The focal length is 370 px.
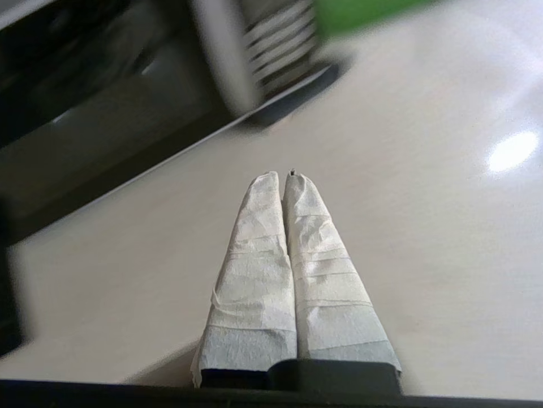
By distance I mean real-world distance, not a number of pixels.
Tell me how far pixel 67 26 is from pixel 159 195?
0.841 ft

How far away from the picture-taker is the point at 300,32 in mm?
419

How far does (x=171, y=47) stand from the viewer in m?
0.355

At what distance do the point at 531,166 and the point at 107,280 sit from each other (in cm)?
53.8

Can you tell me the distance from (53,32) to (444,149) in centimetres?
43.5

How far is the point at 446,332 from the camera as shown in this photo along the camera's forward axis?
0.390m

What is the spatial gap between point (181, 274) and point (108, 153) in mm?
174

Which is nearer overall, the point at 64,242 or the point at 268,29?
the point at 268,29

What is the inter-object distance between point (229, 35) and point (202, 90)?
0.261ft

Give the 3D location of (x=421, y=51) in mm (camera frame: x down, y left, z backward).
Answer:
(-208, -203, -515)

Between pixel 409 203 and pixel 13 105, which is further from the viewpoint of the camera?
pixel 409 203

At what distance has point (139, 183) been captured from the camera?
0.519m

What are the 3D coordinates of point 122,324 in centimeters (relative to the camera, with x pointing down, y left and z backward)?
(15.3, 19.0, -45.0)

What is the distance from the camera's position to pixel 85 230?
1.663 ft

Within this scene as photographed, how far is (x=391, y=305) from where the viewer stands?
408mm

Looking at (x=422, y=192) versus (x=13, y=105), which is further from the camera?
(x=422, y=192)

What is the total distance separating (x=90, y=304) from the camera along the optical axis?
46.7 centimetres

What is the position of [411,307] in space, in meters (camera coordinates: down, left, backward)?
(0.112, -0.149, -0.404)

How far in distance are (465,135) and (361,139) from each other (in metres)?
0.123

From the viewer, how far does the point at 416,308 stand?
1.323 feet

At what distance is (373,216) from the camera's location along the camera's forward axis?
1.462 ft
